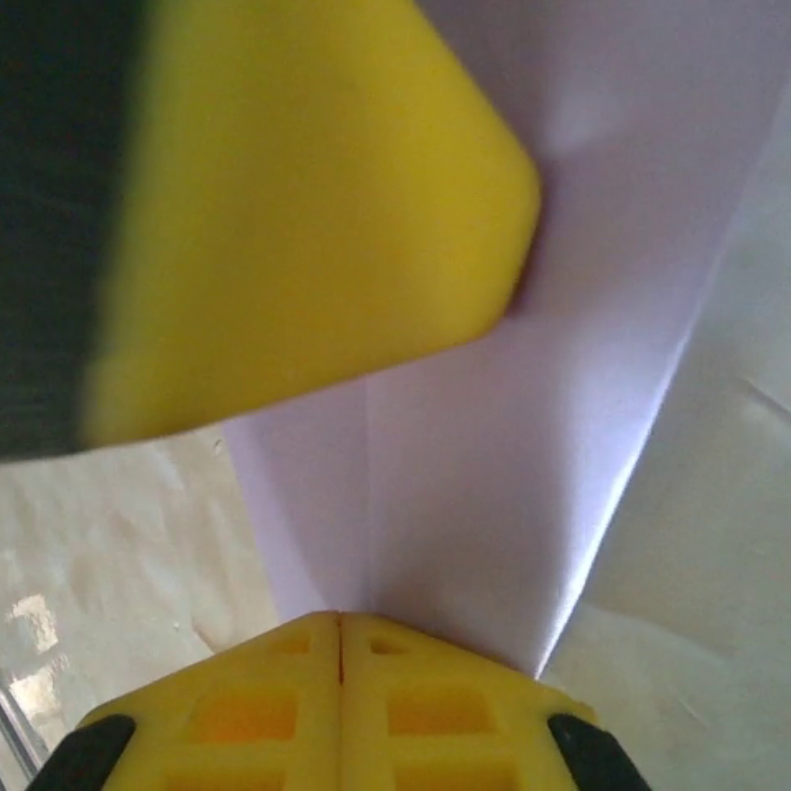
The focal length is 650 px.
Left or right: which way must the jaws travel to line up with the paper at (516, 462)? Right
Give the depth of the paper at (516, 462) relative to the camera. About 3.0 in
